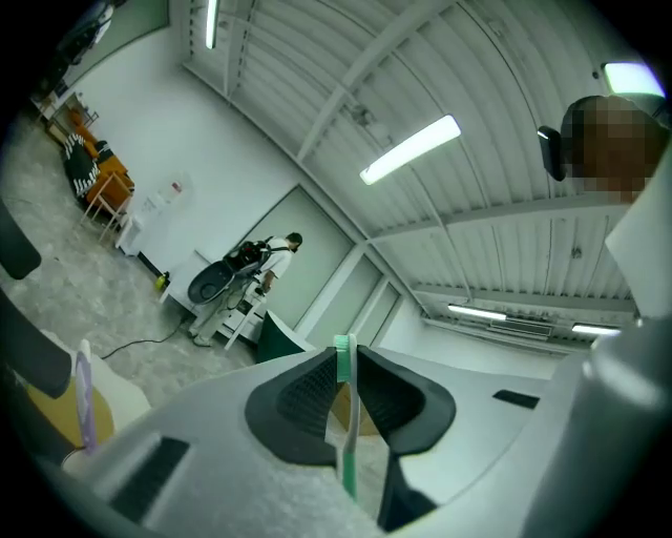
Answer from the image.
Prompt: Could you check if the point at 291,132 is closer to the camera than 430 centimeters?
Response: yes

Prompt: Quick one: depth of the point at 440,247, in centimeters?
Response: 234.1 centimeters

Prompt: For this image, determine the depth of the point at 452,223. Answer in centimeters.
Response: 169.5 centimeters

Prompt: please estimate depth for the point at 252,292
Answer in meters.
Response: 1.739 meters

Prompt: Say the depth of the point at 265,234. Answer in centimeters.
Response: 235.1 centimeters

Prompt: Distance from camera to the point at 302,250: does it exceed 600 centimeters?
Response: no

